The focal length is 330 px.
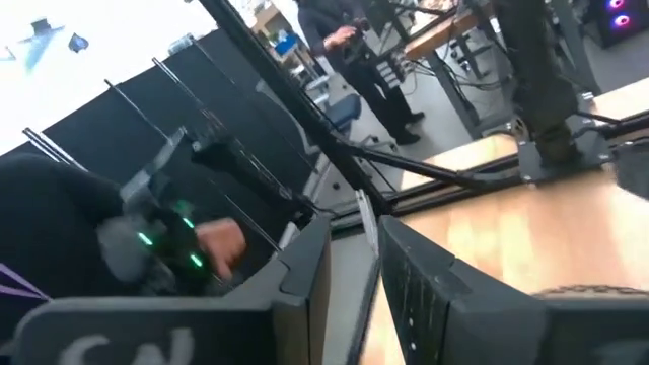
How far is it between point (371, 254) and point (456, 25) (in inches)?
55.38

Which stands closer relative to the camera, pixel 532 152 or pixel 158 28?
pixel 532 152

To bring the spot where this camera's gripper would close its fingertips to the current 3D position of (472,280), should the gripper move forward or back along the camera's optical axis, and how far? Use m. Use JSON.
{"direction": "back", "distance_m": 0.043}

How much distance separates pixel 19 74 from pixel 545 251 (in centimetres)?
289.2

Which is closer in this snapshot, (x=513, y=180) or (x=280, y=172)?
(x=513, y=180)

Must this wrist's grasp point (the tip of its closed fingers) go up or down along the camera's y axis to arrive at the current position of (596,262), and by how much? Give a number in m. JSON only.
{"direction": "down", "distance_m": 0.090}

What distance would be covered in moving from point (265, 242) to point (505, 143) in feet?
7.28

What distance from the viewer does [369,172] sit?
0.75m

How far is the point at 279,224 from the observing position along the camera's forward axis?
9.292ft

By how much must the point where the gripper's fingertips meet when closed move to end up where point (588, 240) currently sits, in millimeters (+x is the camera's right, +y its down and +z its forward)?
(366, 66, 348)

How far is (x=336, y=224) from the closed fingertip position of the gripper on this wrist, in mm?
800

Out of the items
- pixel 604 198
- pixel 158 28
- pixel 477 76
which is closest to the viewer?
pixel 604 198

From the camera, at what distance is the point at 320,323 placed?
9.1cm

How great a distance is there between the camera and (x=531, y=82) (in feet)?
1.55

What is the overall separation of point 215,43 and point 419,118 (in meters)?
1.87

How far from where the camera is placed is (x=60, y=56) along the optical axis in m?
2.27

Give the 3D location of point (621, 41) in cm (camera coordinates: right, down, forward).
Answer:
(173.6, -81.1, 188.2)

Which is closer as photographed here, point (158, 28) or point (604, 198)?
point (604, 198)

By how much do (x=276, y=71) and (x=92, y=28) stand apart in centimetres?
264.4

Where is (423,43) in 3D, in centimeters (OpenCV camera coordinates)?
(53.8, -73.1, 172.7)

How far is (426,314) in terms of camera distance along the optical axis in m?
0.07

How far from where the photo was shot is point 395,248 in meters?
0.09

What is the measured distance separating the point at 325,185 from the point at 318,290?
3333 mm

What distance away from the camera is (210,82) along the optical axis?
263.0 centimetres

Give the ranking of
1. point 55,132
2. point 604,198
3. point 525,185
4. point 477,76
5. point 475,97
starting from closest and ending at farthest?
point 604,198 → point 525,185 → point 55,132 → point 475,97 → point 477,76

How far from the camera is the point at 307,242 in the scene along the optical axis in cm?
8.3

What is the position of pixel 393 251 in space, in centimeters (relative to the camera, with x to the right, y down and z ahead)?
(2.0, 2.0, 9.2)
